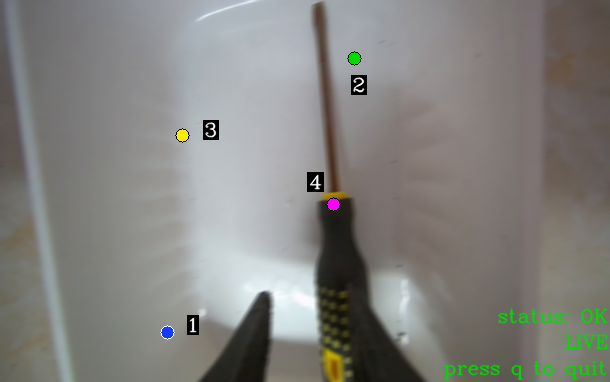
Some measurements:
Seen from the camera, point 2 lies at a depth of 4.5 in.
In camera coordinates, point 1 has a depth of 4.7 in.
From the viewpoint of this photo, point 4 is 4.3 in away.
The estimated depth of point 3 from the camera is 5.0 in.
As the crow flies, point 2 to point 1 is 6.8 in.
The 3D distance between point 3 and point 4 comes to 3.8 in.
